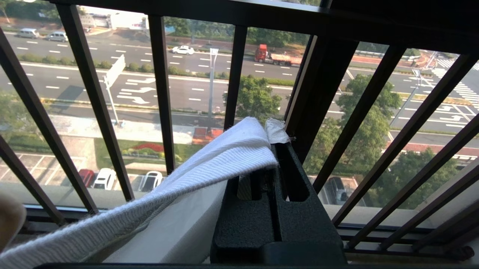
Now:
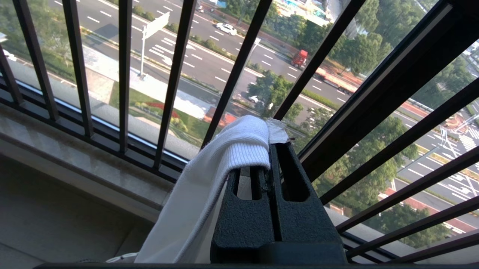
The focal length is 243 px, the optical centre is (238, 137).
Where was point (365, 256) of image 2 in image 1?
[367, 240]
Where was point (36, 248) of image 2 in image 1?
out of view
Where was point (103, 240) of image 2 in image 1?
out of view
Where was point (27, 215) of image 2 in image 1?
out of view
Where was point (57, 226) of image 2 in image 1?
out of view
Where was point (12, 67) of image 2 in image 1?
out of view
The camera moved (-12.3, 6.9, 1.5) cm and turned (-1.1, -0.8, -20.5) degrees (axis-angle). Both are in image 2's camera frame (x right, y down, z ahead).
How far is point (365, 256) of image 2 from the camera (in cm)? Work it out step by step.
Same point in image 1: (367, 240)
Lens distortion: small
Without the rotation = (367, 240) rotated by (1.1, 0.8, 20.5) degrees = (327, 274)
Parallax in x = 327 - 365 = -38 px
Pixels from centre = 327 - 238 = 89 px
Depth = (focal length * move right - pixels from centre * move ahead) / parallax = (243 * (-12.3) - 89 * 1.5) / (-38) = (-2988.9 - 133.5) / (-38) = -3122.4 / (-38) = 82.2 cm
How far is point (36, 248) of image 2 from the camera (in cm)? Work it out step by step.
Same point in image 1: out of view, so can't triangulate
Depth by eye ≈ 73.3 cm
